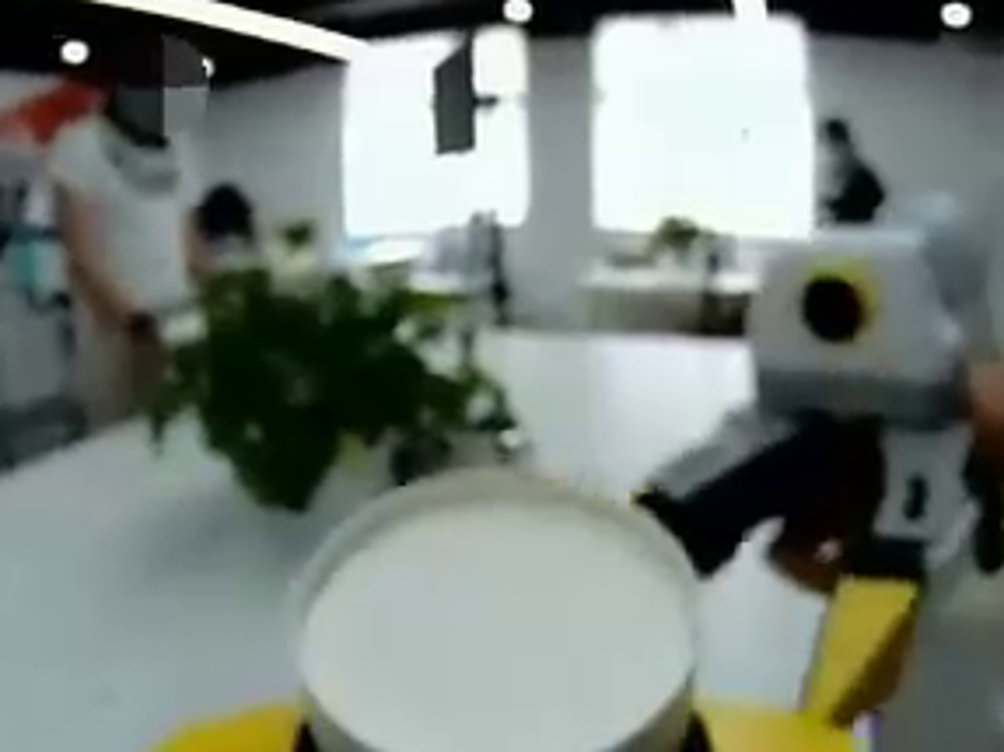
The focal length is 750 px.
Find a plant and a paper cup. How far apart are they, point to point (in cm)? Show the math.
Plant: at (302, 376), depth ≈ 70.9 cm
Paper cup: at (495, 620), depth ≈ 8.8 cm
Gap in the image plane ≈ 18.1 cm
Depth gap = 70.9 - 8.8 = 62.1 cm
Total distance = √(gap in the image plane² + depth gap²) = √(18.1² + 62.1²) = 64.7 cm
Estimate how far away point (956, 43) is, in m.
4.29
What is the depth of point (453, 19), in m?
5.55
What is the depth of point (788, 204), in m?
5.07
